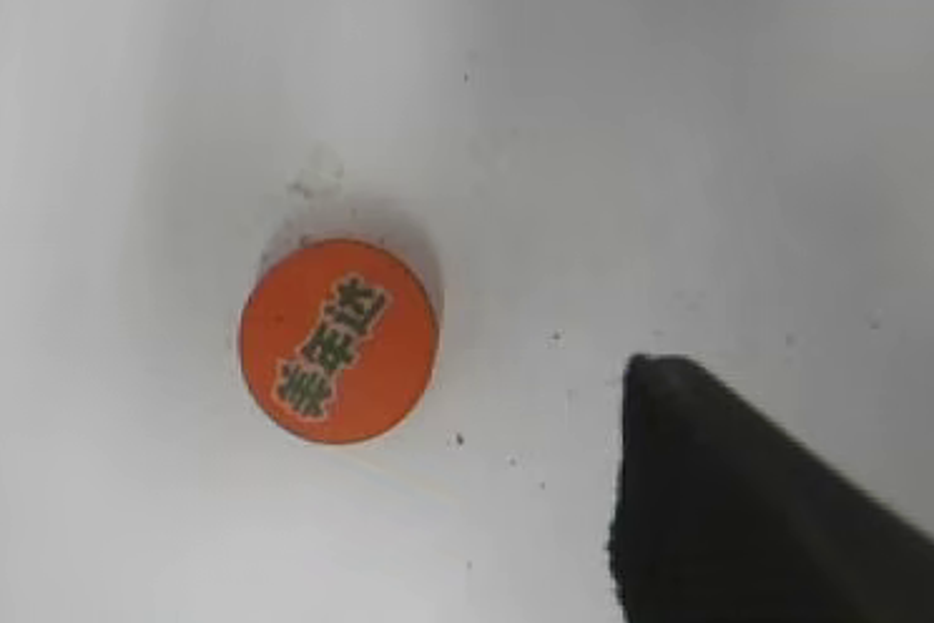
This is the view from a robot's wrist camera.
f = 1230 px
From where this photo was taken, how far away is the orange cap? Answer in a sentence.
It's about 0.163 m away.
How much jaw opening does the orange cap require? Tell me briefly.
Best guess: 0.027 m.
